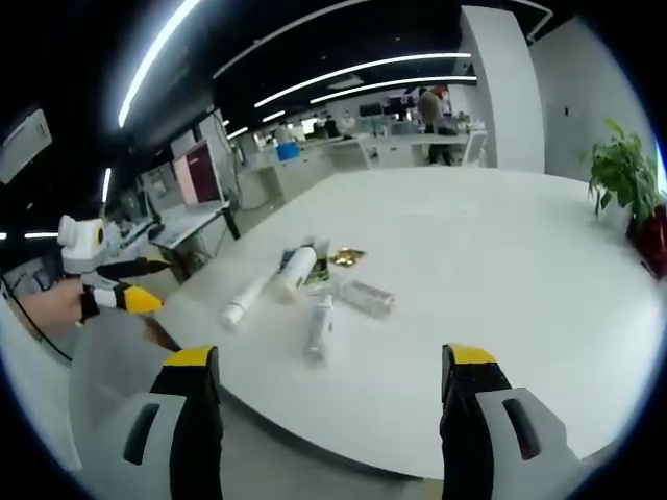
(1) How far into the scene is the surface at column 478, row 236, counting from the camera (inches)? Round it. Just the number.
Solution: 17
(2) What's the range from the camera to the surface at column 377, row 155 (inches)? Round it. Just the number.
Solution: 91
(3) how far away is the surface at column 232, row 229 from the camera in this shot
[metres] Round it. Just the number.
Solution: 0.89
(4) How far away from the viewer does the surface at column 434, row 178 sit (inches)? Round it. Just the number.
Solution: 33
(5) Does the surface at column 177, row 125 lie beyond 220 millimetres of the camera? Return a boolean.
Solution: true
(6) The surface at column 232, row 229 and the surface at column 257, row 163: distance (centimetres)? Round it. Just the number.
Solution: 289
